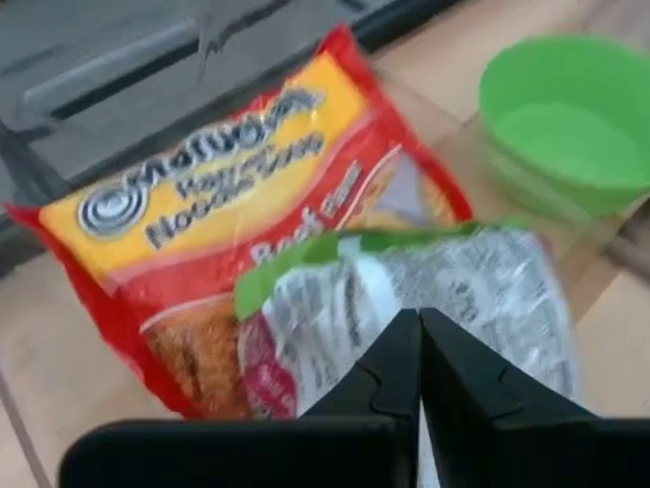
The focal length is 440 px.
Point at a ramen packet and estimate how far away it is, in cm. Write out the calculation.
Position in the image: (313, 164)
Edges: (100, 333), (403, 120)
Apparent size = √((403 - 100)² + (333 - 120)²) = 370 px
Real size ≈ 13.3 cm
Distance from the camera = focal length × real size / apparent size = 440 × 13.3 / 370 = 15.8 cm
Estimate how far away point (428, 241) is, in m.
0.137
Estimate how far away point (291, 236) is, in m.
0.143
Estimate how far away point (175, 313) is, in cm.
13.6
